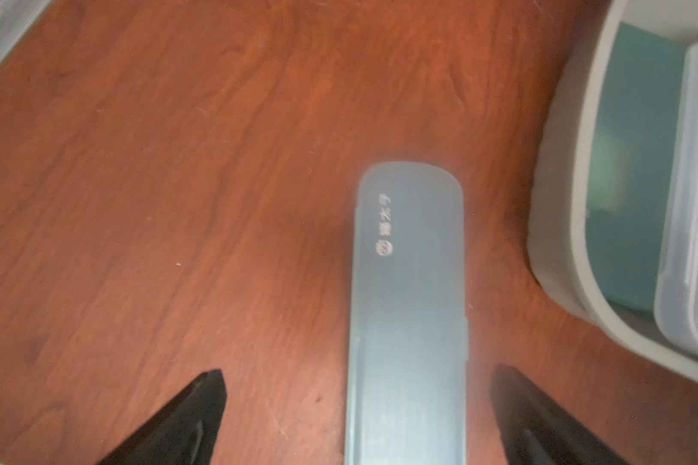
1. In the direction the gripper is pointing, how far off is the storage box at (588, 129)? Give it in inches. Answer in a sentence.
Along the gripper's pointing direction, the storage box at (588, 129) lies ahead of the fingertips by 4 inches.
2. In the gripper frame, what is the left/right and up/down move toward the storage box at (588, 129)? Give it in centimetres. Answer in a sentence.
The sideways and vertical offset from the gripper's axis to the storage box at (588, 129) is 13 centimetres right and 5 centimetres up.
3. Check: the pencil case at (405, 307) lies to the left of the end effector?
no
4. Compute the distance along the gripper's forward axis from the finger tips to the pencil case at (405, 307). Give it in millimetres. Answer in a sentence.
The remaining forward travel before the fingers are even with the pencil case at (405, 307) is 81 millimetres.
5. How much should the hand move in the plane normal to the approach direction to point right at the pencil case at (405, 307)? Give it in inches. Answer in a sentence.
To line the gripper up with the pencil case at (405, 307) in its own frame, it should move 1 inch right and 2 inches down.
